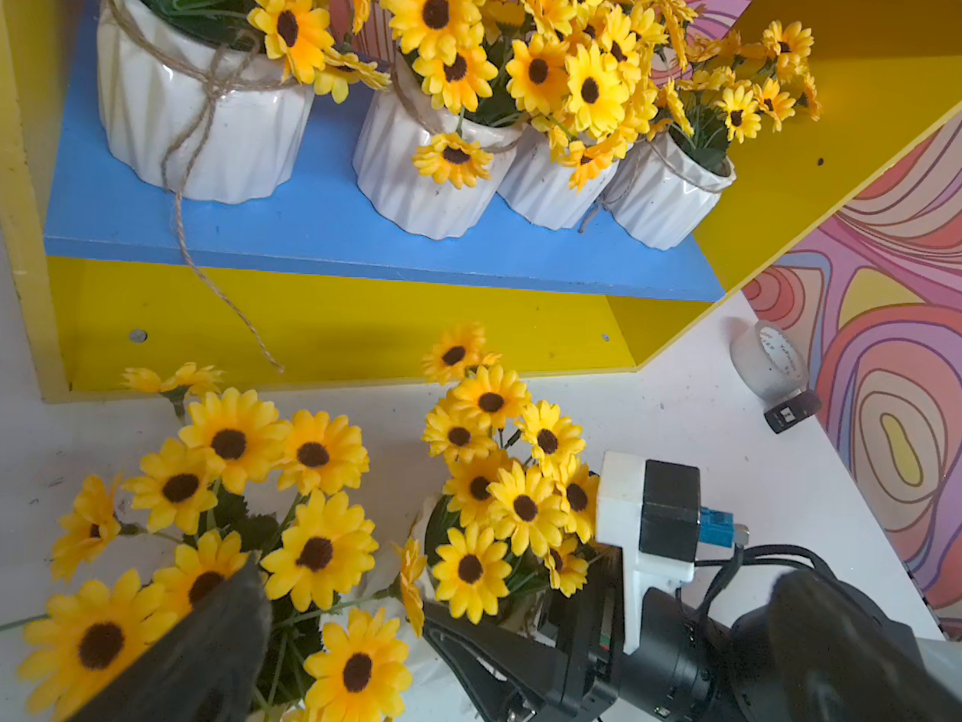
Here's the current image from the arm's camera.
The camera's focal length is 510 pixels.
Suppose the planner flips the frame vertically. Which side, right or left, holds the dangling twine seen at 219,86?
left

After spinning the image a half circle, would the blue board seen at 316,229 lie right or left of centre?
right

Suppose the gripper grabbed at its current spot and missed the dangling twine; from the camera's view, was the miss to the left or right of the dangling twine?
right

